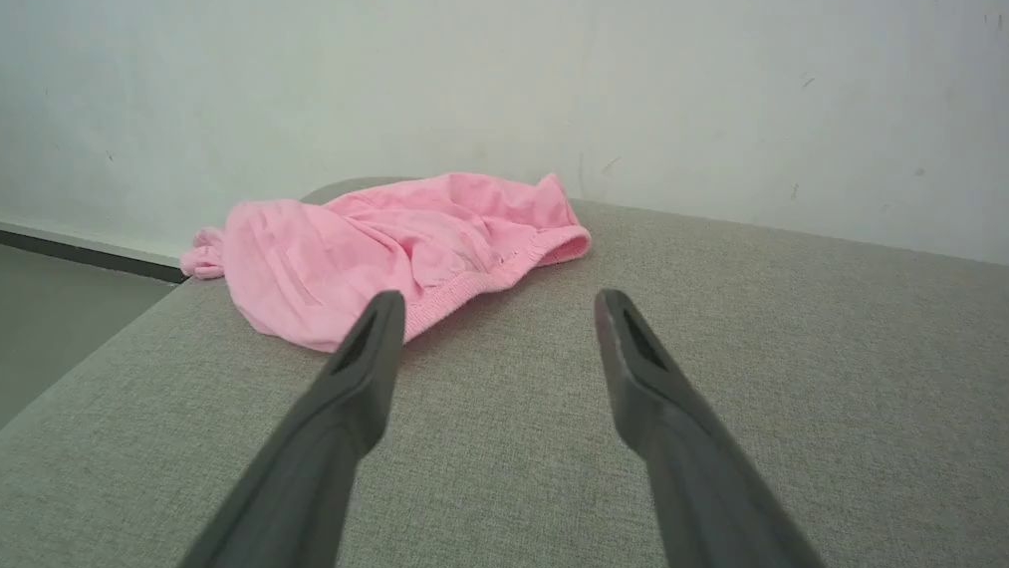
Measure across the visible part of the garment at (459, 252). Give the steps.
True size ≈ 25.5 cm
Endpoints: (228, 285), (590, 234)
Size in the image = sqrt((590 - 228)^2 + (285 - 234)^2) = 366 px
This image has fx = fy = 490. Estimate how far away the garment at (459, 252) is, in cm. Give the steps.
Depth = focal length * true size / size in the image = 490 * 25.5 / 366 = 34.1 cm
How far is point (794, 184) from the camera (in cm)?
59.5
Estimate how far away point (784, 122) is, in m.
0.562
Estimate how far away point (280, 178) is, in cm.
80.2
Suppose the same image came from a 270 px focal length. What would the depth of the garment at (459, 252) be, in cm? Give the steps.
Depth = focal length * true size / size in the image = 270 * 25.5 / 366 = 18.8 cm
